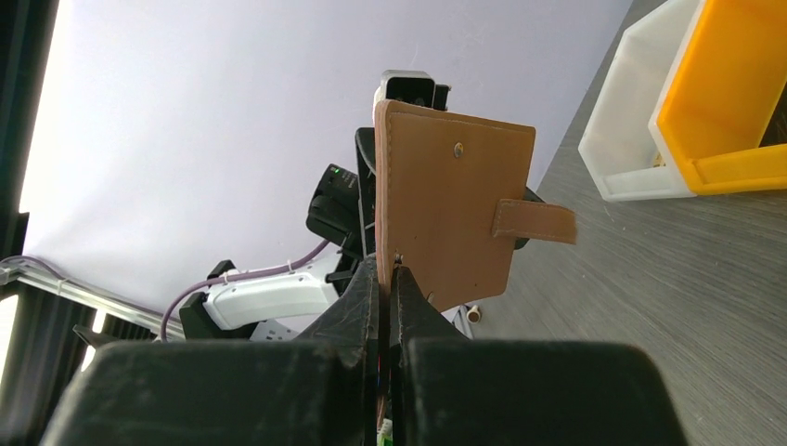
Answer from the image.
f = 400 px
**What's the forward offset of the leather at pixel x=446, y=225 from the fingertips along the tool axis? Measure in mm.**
13

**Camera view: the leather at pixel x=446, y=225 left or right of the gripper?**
right

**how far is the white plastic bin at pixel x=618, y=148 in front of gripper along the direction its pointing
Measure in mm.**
240

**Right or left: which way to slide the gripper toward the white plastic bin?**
right

